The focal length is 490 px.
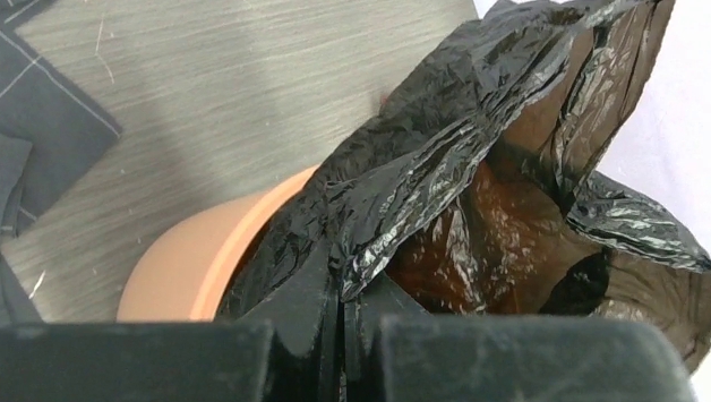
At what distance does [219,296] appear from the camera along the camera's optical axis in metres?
0.233

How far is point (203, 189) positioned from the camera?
47.2 cm

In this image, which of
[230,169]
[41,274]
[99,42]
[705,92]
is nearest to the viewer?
[41,274]

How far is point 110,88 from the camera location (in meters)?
0.427

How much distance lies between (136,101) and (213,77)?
0.081 m

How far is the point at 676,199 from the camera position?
0.686 metres

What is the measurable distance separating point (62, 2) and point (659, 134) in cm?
72.4

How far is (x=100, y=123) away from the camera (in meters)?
0.414

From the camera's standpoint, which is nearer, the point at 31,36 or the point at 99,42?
the point at 31,36

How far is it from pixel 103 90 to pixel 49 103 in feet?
0.151

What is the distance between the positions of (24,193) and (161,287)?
0.163 meters

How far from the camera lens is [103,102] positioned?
16.65 inches

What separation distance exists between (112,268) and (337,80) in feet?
1.052

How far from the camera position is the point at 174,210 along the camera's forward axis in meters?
0.455

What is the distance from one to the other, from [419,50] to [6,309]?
1.804 feet

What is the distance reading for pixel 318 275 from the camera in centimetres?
10.3

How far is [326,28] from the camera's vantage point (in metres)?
0.577

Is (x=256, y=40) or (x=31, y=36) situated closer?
(x=31, y=36)

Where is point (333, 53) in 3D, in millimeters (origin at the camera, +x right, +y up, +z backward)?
(-27, 177, -581)

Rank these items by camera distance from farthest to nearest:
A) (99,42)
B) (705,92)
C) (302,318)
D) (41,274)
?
(705,92), (99,42), (41,274), (302,318)

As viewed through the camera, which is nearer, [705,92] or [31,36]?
[31,36]

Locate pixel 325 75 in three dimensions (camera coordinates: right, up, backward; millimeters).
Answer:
(-36, 149, -572)

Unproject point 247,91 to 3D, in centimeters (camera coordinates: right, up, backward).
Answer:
(-11.4, 11.6, -50.9)
